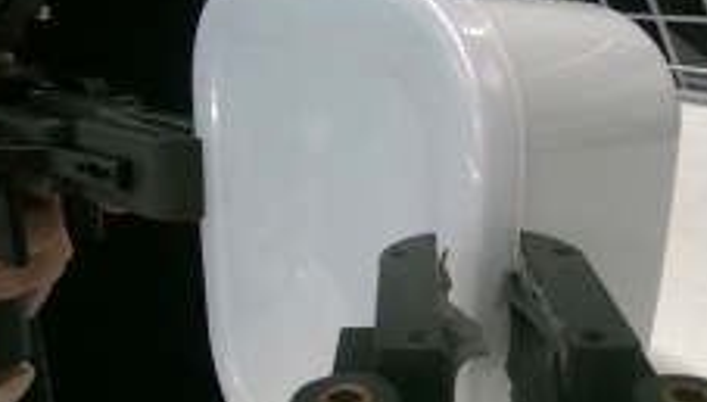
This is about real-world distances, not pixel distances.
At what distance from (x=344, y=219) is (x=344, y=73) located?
3.7 cm

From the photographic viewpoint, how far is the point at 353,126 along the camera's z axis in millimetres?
155

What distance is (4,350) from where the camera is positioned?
263 millimetres

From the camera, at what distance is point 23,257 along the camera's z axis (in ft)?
0.727

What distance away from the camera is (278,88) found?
18.2 cm

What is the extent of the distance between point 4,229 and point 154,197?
0.144 feet

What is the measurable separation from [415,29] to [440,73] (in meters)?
0.011

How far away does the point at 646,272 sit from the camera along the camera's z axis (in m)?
0.176

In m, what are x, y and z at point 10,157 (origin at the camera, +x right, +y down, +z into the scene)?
(-0.096, -0.012, 0.202)

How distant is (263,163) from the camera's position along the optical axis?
0.197 metres

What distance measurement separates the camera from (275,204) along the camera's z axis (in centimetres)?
19.6

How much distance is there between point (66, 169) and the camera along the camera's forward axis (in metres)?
0.215

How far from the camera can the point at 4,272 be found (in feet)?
0.816

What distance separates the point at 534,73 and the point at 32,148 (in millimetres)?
148

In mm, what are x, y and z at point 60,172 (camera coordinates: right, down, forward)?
(-88, -8, 215)

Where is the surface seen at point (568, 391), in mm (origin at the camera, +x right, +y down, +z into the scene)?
(23, 21, 70)
